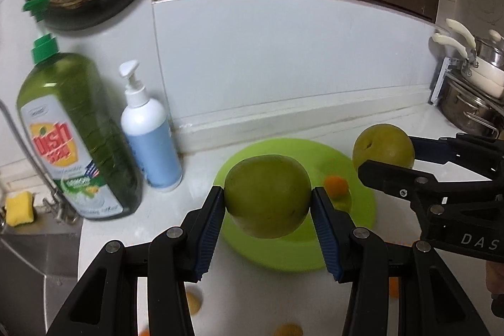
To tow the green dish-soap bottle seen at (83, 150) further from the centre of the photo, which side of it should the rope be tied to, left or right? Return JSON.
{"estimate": "left"}

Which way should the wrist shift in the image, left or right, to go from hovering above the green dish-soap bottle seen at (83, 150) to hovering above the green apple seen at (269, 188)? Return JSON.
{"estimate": "right"}

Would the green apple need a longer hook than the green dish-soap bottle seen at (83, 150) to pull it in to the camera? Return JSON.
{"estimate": "no"}

